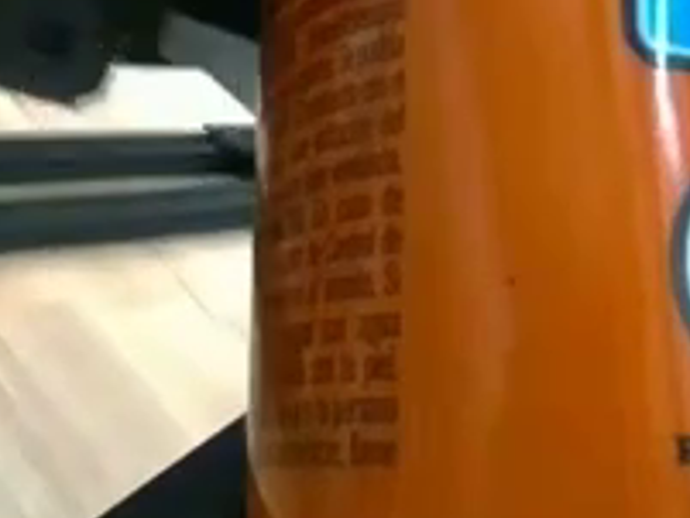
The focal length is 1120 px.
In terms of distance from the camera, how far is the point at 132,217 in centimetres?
57.9

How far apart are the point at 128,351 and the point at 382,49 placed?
442 mm

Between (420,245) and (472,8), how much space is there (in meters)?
0.016

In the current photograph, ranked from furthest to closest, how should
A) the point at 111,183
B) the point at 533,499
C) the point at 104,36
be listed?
the point at 111,183 > the point at 104,36 > the point at 533,499

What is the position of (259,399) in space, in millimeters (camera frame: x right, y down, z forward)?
(-6, 10, 80)

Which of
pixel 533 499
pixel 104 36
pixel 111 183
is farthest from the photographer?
pixel 111 183

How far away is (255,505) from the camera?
0.079m

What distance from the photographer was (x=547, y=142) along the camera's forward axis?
0.223 ft

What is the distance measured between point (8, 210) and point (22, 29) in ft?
1.277

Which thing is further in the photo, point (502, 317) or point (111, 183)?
point (111, 183)

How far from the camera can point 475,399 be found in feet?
0.215

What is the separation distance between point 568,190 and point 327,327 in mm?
18

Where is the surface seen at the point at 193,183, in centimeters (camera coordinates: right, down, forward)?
(-8.2, -4.2, 62.4)

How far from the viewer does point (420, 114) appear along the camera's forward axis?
2.82 inches

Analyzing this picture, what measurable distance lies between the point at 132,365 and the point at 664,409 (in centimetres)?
44.8

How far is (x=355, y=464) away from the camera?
0.069 m

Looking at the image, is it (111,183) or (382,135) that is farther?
(111,183)

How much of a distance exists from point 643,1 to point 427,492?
3.4cm

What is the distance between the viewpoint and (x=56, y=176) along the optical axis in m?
0.576

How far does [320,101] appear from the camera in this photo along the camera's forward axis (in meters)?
0.078

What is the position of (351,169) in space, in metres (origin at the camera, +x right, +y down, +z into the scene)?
(0.001, -0.006, 0.074)

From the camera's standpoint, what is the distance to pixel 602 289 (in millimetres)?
65

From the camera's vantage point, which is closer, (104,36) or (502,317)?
(502,317)
